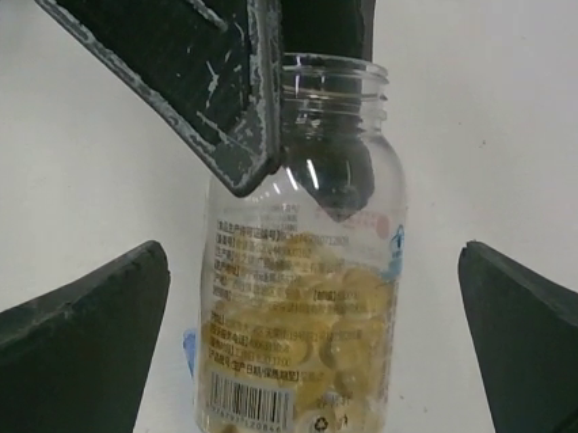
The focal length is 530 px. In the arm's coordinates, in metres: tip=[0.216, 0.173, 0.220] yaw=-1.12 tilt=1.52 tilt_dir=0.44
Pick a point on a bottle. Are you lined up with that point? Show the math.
Bottle: pixel (304, 254)
Spot straight below the gripper: (269, 423)
Gap right in the image: about -0.006 m (measured parallel to the ground, though from here the point appears right of the landing spot)
Gap up in the image: about -0.017 m (measured parallel to the ground, though from here the point appears above the landing spot)
Image right, in the arm's axes = (cos(yaw), sin(yaw)) = (cos(-1.12), sin(-1.12)) = (0.436, -0.900)
Image up, in the arm's axes = (-sin(yaw), cos(yaw)) = (0.900, 0.436)
Move = gap right * image right + gap up * image up = -0.006 * (0.436, -0.900) + (-0.017) * (0.900, 0.436) = (-0.018, -0.002) m
Goal = tip + move = (0.216, 0.173) + (-0.018, -0.002) = (0.198, 0.171) m
Length of the move = sqrt((-0.018)^2 + (-0.002)^2) = 0.018 m
Lined up (within 0.02 m)? 0.018 < 0.02, so yes
